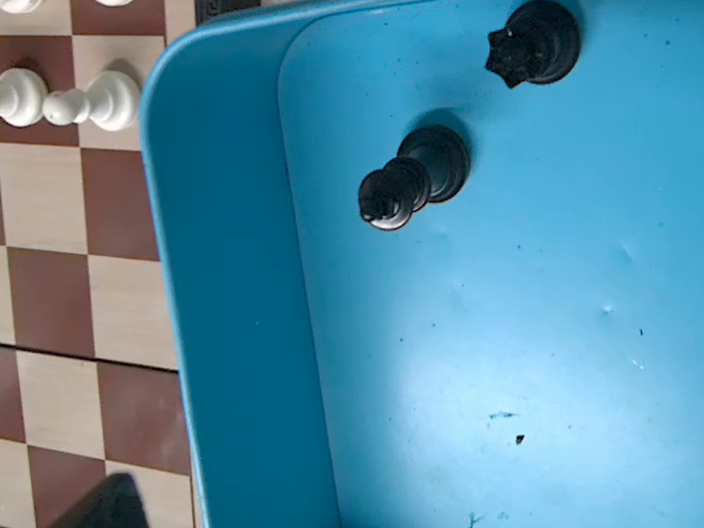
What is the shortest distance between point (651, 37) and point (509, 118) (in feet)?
0.13

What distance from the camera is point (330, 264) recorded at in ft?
0.67

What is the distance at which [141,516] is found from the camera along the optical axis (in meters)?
0.10

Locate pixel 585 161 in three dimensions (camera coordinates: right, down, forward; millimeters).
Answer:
(60, -24, 165)

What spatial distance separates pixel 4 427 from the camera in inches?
10.25

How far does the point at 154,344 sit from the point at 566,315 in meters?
0.12

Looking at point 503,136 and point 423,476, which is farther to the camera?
point 423,476

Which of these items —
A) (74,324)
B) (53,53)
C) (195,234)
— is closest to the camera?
(195,234)

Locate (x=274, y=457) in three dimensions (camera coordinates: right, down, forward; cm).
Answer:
(-1.8, 4.5, 19.6)

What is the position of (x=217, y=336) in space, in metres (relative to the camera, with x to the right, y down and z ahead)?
(-0.029, 0.014, 0.172)

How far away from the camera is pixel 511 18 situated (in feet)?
0.51

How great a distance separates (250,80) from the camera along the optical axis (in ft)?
0.59

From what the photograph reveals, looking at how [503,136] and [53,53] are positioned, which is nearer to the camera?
[503,136]

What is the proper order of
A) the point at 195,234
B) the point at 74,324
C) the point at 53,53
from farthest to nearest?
the point at 74,324 > the point at 53,53 > the point at 195,234

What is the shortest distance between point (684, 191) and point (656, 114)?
2.0 centimetres

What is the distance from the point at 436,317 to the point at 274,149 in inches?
2.51

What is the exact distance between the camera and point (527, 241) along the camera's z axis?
178mm

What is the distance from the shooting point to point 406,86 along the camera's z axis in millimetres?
178

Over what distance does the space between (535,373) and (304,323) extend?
0.224 feet

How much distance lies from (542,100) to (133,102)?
114 millimetres

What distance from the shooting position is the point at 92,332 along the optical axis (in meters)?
0.23

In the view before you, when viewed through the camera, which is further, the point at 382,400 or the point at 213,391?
the point at 382,400

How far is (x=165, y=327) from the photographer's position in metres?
0.22
